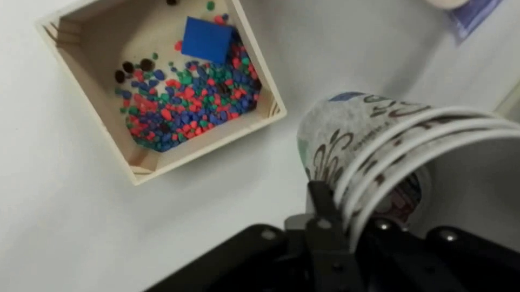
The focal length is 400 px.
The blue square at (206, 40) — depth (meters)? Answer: 0.321 m.
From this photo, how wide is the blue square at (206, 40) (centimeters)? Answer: 3.8 cm.
